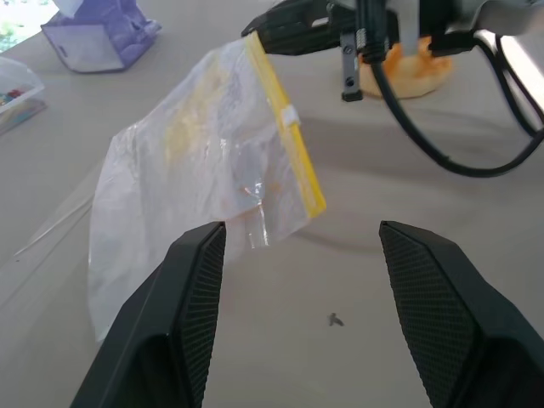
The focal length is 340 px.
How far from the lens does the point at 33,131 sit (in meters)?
0.362

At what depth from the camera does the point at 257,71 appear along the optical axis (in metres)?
0.188

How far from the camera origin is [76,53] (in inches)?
16.53

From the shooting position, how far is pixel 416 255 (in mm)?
80

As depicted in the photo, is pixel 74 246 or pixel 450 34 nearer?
pixel 450 34

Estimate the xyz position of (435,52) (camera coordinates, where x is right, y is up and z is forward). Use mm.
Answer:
(97, 93, 196)

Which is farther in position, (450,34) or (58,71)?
(58,71)

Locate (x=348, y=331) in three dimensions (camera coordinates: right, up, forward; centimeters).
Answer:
(3.9, -6.2, 17.2)

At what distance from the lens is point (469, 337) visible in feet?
0.199

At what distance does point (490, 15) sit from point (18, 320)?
12.60 inches

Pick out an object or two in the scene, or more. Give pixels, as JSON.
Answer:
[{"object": "bag", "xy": [199, 171]}]

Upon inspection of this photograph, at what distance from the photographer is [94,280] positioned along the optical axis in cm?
21.8

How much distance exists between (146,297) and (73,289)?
18.7 cm

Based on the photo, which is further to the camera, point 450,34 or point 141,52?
point 141,52

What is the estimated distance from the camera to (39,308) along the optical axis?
212 mm

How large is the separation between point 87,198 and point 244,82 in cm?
16.9

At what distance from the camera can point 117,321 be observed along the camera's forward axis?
64 millimetres

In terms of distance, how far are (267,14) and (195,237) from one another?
0.653ft
